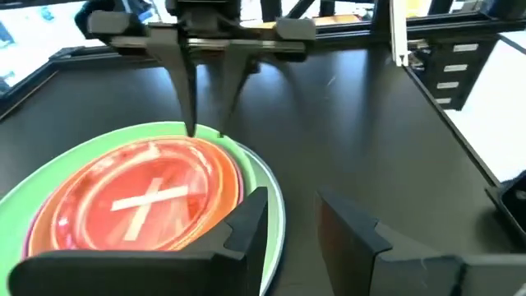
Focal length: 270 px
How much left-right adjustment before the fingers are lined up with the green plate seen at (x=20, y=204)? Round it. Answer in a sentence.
Taken left-right from the claw, the green plate seen at (x=20, y=204) is located 25 cm to the left.
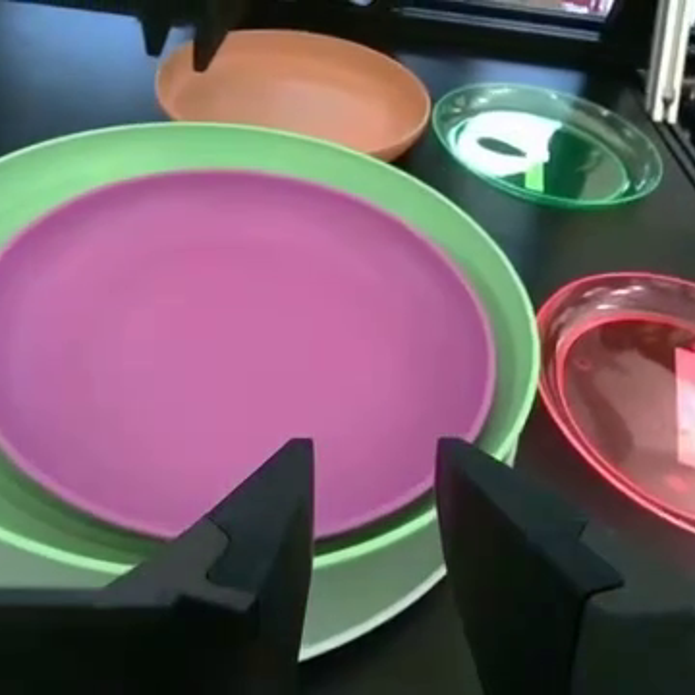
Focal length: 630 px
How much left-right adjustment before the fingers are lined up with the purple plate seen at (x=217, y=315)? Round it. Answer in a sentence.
Taken left-right from the claw, the purple plate seen at (x=217, y=315) is located 5 cm to the left.
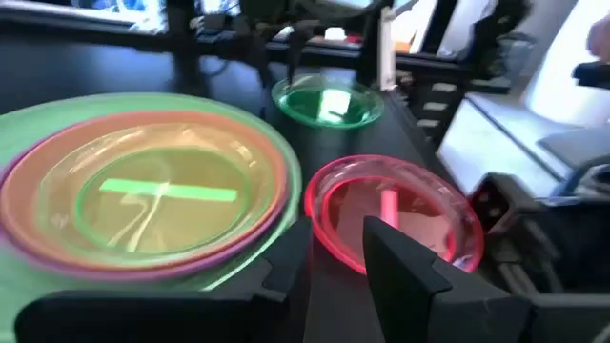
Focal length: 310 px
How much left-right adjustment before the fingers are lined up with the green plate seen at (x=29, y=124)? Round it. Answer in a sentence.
Taken left-right from the claw, the green plate seen at (x=29, y=124) is located 24 cm to the left.
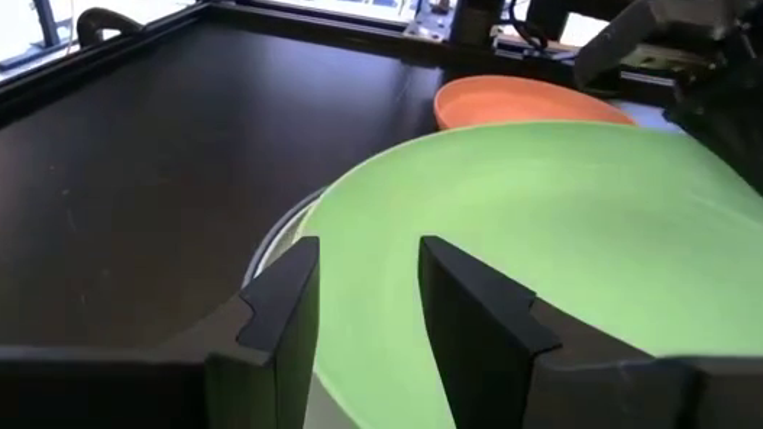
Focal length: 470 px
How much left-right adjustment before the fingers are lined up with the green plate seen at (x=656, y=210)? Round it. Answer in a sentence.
Taken left-right from the claw, the green plate seen at (x=656, y=210) is located 18 cm to the right.
